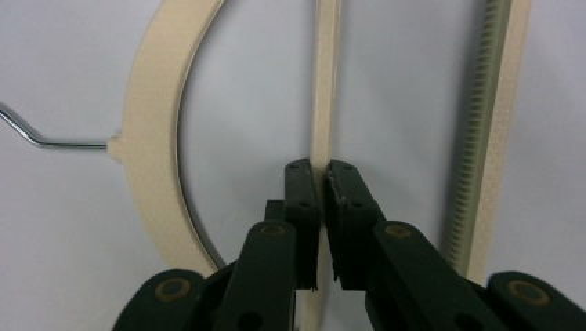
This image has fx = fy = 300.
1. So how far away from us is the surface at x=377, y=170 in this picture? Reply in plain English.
Relative to the camera, the surface at x=377, y=170 sits at a depth of 10.5 centimetres.
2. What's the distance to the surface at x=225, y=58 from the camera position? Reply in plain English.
The scene depth at the surface at x=225, y=58 is 9.9 centimetres.
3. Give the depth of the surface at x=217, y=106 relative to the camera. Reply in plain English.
The camera is separated from the surface at x=217, y=106 by 10.2 centimetres.
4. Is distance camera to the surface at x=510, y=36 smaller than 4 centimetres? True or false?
False
